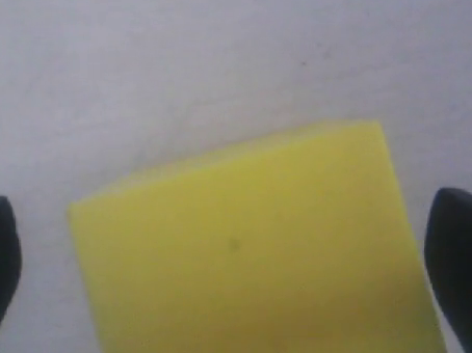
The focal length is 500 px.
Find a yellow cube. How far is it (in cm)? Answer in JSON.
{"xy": [253, 273], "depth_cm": 9.2}
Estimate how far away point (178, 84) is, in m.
0.15
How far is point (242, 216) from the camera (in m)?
0.09
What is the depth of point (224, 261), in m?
0.09
